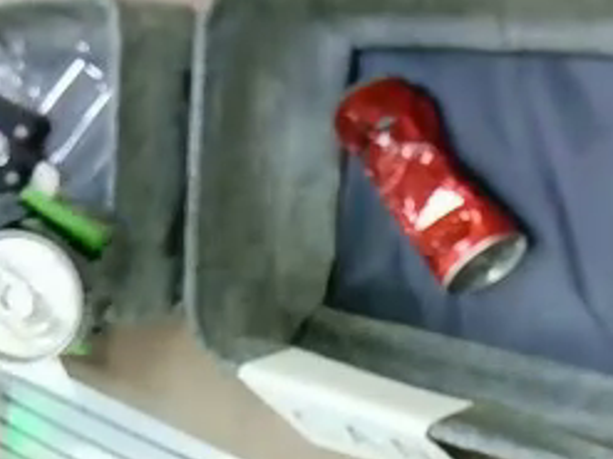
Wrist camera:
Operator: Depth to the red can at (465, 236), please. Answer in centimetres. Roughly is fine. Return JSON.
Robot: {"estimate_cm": 46}
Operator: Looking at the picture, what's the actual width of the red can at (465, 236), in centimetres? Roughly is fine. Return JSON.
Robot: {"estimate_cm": 4}
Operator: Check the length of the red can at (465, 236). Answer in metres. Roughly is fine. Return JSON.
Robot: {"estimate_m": 0.13}
